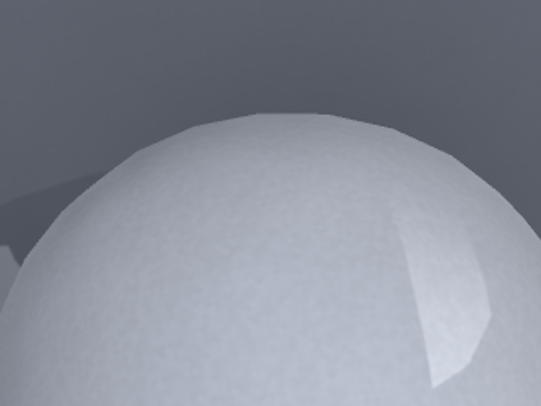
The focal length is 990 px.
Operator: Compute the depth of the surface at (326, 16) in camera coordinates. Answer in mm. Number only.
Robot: 120
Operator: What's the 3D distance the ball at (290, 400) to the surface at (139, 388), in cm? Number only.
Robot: 1.3
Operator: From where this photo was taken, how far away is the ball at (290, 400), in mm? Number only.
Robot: 77
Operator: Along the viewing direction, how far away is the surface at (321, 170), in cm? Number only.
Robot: 8.9
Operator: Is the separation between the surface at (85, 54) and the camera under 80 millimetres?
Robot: Nope.
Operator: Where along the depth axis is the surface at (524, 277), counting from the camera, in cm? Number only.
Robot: 9.0
